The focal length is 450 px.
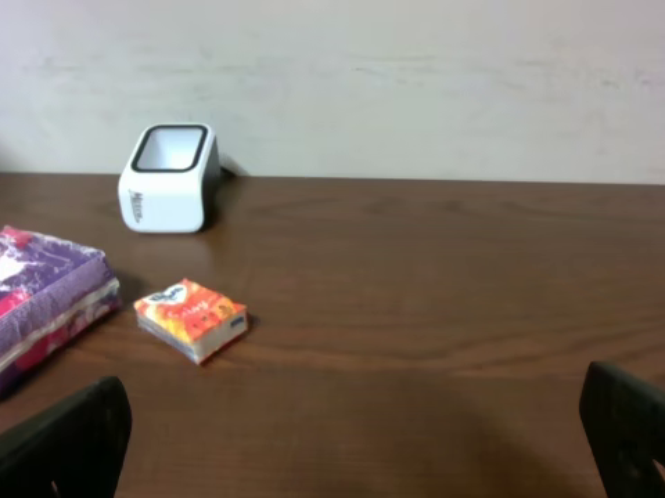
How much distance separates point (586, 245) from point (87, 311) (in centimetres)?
46.7

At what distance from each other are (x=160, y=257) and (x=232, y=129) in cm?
21.2

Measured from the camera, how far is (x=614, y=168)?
0.568 m

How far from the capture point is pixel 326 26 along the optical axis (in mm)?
505

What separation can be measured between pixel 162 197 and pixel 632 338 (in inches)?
17.23

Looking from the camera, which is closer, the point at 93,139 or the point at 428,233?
the point at 428,233

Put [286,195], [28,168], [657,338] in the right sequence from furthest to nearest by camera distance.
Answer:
[28,168], [286,195], [657,338]

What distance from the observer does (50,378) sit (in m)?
0.320

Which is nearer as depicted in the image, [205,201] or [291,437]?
[291,437]

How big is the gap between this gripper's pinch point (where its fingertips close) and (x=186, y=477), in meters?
0.205

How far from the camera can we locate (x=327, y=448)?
26.8 centimetres

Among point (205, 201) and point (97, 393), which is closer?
point (97, 393)

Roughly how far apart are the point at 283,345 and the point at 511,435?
0.555ft

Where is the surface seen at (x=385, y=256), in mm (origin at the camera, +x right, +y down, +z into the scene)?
(53, 8, 445)

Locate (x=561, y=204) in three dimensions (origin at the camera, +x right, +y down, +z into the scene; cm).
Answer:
(27.8, -5.4, 53.4)

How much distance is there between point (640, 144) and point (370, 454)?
20.81 inches

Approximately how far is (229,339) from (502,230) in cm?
31.3

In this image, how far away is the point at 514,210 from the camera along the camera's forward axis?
0.522 metres

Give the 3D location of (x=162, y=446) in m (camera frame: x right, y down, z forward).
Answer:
(-0.102, 0.119, 0.273)

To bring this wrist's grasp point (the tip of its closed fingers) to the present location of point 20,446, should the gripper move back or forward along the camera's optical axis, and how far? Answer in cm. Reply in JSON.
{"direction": "back", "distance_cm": 2.5}

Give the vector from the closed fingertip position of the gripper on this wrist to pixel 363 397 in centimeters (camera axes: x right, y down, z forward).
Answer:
(1.9, 6.5, 20.5)

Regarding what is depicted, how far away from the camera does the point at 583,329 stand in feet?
1.148

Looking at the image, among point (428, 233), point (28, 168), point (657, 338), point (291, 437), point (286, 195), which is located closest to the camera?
point (291, 437)

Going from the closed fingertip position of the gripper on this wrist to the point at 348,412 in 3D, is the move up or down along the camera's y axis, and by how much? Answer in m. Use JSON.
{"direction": "down", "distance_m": 0.071}

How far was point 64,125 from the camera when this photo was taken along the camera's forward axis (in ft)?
1.950

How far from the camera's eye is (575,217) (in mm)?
506

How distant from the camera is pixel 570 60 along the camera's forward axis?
0.504m
